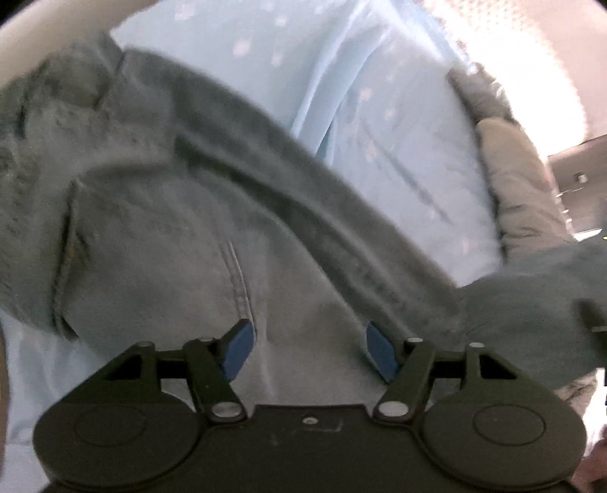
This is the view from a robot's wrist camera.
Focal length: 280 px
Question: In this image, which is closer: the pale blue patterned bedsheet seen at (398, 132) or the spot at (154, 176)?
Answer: The spot at (154, 176) is the nearer one.

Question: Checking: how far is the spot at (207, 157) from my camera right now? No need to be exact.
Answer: It's 21 centimeters away.

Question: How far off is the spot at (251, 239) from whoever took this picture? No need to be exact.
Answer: Around 21 centimeters.

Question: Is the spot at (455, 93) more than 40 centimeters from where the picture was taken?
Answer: Yes.

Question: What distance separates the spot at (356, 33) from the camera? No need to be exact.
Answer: About 44 centimeters from the camera.

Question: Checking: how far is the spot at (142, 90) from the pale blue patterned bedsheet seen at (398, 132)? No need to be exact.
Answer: About 39 centimeters, straight-line.

